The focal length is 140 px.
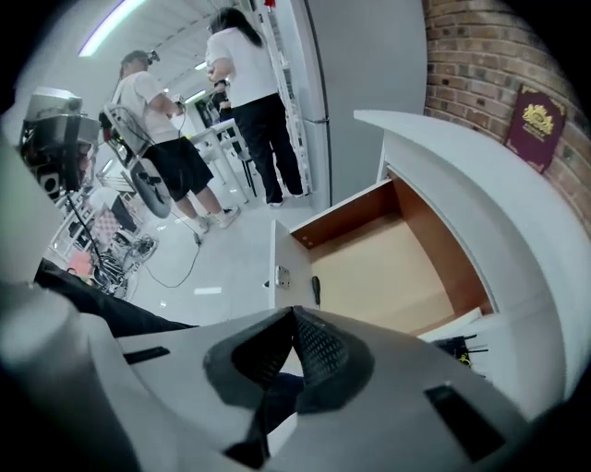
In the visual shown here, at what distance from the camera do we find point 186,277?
969 millimetres

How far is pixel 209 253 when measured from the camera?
1077 mm

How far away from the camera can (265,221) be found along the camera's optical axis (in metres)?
1.182

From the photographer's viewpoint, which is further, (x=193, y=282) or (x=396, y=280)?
(x=193, y=282)

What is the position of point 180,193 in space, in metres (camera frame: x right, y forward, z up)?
(-0.866, 0.883, 0.350)

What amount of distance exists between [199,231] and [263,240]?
76.4cm

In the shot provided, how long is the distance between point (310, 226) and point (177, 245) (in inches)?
60.85

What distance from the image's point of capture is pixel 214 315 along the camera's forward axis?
0.757 m

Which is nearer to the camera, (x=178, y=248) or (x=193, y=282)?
(x=193, y=282)

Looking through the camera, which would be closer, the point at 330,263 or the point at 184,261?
the point at 330,263

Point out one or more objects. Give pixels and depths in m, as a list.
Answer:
- open drawer (389,268): 0.262 m

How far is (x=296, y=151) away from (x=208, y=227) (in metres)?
1.089

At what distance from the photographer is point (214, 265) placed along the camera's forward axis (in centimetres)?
99.1

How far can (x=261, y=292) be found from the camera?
80.9cm

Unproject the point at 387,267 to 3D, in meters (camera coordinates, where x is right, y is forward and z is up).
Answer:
(0.205, 0.265, -0.064)

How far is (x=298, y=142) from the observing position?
3.029 ft

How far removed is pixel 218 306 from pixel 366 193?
0.984 m

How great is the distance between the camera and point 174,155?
68.2 centimetres
